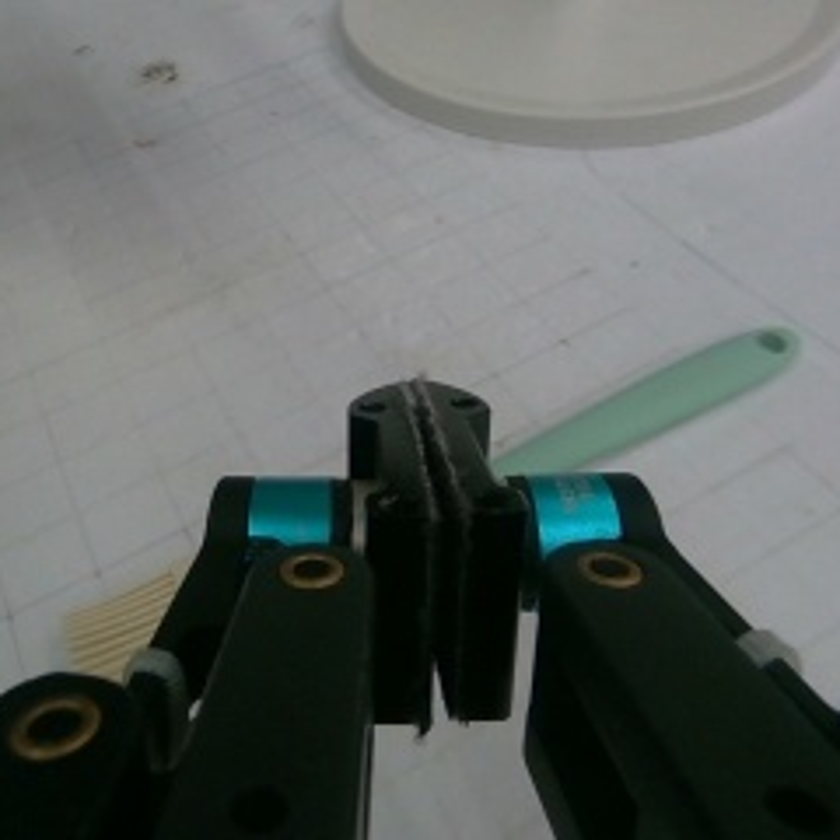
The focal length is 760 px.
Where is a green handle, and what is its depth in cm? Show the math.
Position in the image: (736, 362)
Opposite edges: (635, 383), (660, 433)
Size in the image = √((660 - 635)² + (433 - 383)²) = 56 px
Real size ≈ 1.5 cm
Distance = focal length × real size / size in the image = 760 × 1.5 / 56 = 20.4 cm
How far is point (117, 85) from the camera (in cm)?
34.0
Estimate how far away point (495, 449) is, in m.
0.200
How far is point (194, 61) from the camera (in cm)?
34.4
